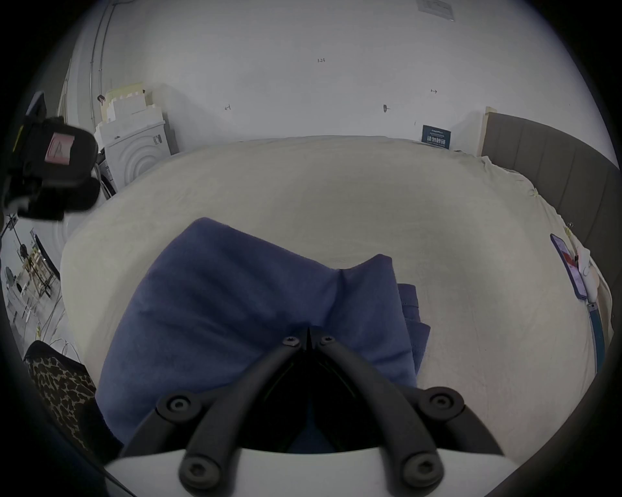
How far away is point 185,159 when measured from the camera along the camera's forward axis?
29.29 inches

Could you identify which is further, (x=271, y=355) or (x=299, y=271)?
(x=299, y=271)

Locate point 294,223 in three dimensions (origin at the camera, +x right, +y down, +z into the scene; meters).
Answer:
(-0.021, -0.032, 0.224)

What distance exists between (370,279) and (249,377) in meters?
0.097

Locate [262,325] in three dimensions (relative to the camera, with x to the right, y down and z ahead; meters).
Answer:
(-0.032, 0.050, 0.111)

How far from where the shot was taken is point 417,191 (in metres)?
0.278

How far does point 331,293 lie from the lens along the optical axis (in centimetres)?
12.5

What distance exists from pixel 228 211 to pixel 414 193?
0.300m

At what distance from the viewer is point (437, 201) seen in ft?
0.826

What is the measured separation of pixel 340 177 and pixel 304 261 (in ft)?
0.818

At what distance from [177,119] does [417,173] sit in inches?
68.48

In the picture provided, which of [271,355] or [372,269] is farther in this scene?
[372,269]

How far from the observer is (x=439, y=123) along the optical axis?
2.267ft

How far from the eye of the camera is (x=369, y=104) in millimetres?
754

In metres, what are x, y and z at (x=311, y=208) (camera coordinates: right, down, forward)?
(0.000, -0.055, 0.246)

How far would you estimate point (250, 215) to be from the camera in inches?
9.56

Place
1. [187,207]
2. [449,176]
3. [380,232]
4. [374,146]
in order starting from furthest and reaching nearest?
[374,146]
[449,176]
[187,207]
[380,232]

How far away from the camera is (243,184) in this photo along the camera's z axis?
1.085 ft

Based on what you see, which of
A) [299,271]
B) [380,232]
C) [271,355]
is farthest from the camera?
[380,232]

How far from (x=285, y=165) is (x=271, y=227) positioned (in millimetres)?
245

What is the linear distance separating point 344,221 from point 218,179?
1.085 ft

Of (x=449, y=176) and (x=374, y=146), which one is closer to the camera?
(x=449, y=176)

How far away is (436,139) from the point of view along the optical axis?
75.7 cm
